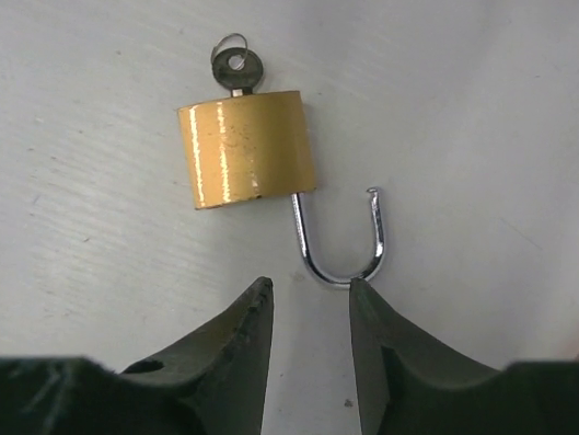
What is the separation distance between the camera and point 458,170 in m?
0.18

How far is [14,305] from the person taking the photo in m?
0.18

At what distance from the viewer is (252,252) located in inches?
7.07

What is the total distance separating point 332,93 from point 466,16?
0.07 metres

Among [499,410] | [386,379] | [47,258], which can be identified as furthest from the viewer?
[47,258]

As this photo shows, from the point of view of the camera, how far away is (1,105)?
0.584 feet

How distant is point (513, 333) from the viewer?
18.2cm

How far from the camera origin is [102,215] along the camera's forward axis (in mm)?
178

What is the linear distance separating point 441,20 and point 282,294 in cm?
13.6

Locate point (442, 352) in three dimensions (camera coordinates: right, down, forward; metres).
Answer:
(0.030, 0.026, 0.081)

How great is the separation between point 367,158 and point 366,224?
0.03 meters

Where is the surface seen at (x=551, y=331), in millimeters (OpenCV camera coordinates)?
(118, 51, 182)

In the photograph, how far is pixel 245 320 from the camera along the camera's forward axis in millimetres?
101

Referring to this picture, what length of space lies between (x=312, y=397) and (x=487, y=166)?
12.6 centimetres

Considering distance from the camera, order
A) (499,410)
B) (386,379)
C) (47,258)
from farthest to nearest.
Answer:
(47,258), (386,379), (499,410)

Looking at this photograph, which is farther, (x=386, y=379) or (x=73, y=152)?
(x=73, y=152)

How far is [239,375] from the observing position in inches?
3.18

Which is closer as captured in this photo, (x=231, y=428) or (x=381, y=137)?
(x=231, y=428)

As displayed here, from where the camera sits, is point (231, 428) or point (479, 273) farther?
point (479, 273)

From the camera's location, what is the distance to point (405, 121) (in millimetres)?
182

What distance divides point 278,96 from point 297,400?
125 mm

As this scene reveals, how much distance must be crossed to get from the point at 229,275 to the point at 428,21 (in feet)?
0.45

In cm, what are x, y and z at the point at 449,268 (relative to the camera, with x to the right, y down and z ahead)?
(7.0, 2.2, 18.2)
